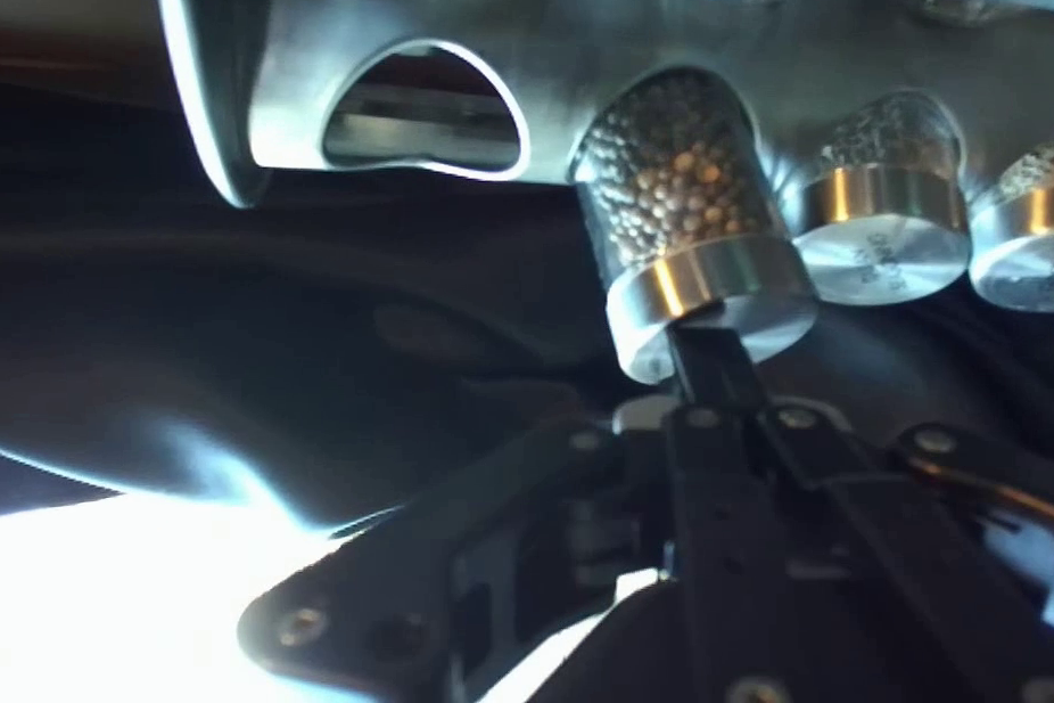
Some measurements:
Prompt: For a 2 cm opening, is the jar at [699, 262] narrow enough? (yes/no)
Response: No

